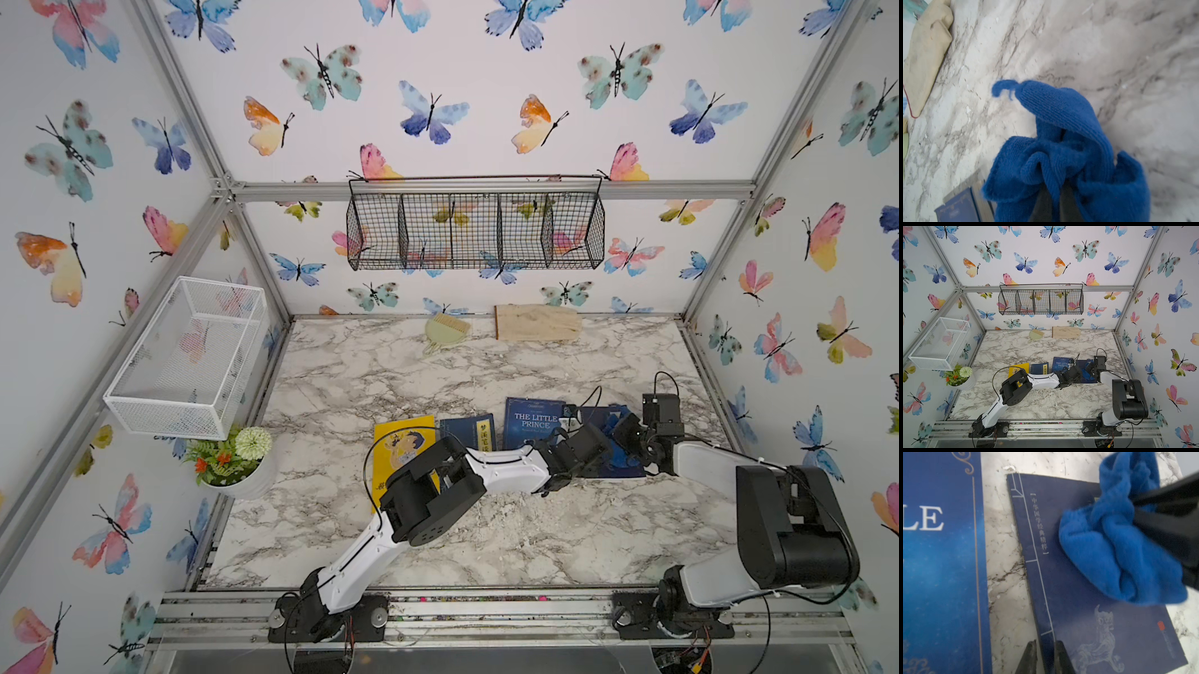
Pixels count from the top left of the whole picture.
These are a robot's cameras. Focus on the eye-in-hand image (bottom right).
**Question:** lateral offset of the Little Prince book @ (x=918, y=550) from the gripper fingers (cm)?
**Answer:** 6.9 to the left

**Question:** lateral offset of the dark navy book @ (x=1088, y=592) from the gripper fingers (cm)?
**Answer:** 4.1 to the right

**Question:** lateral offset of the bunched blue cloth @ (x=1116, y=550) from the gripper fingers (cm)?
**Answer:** 5.4 to the right

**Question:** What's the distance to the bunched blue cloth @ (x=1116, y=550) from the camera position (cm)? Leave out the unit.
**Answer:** 10.0

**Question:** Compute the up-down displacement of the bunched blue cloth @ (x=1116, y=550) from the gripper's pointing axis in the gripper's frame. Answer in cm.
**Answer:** 5.4 up

